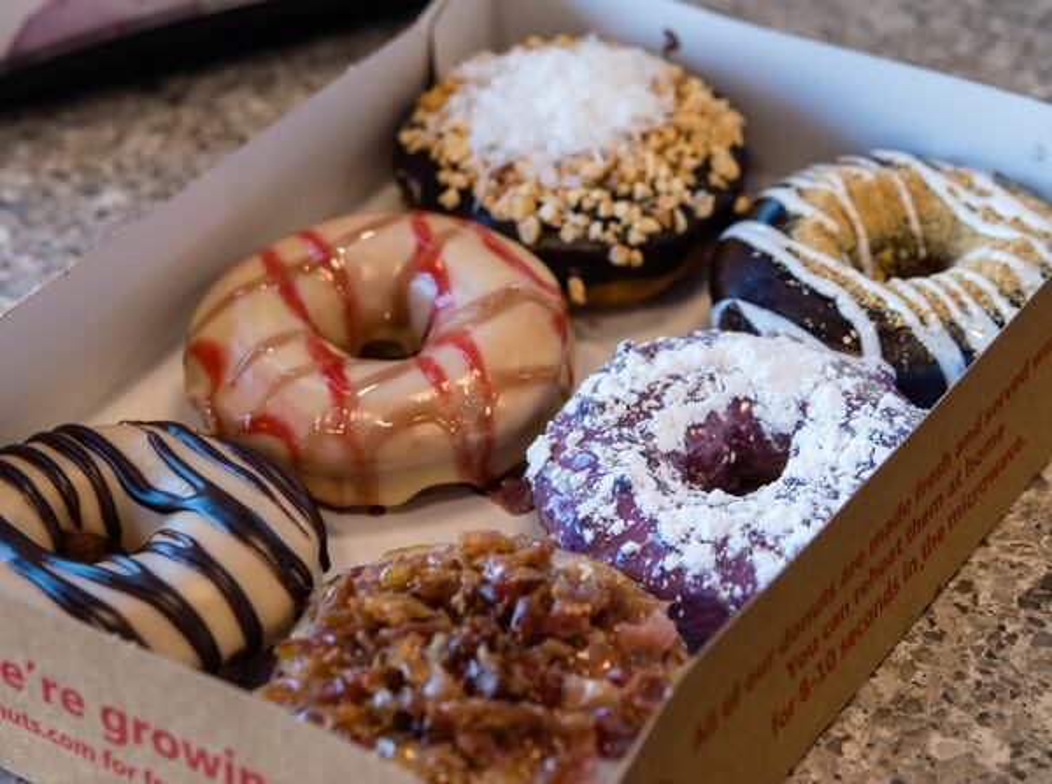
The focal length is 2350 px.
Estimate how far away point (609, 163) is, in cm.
60.1
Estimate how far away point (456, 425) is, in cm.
54.5
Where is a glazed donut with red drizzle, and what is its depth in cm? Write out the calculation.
Position in the image: (383, 356)
Endpoints: (186, 363), (568, 346)
Size in the image = sqrt((568 - 186)**2 + (363 - 346)**2) = 382 px
True size ~ 9.1 cm
Depth = focal length * true size / size in the image = 2350 * 9.1 / 382 = 56.0 cm
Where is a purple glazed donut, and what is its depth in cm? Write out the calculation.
Position in the image: (710, 462)
Endpoints: (542, 521), (903, 399)
Size in the image = sqrt((903 - 542)**2 + (521 - 399)**2) = 381 px
True size ~ 8.5 cm
Depth = focal length * true size / size in the image = 2350 * 8.5 / 381 = 52.4 cm
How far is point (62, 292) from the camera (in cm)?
54.5
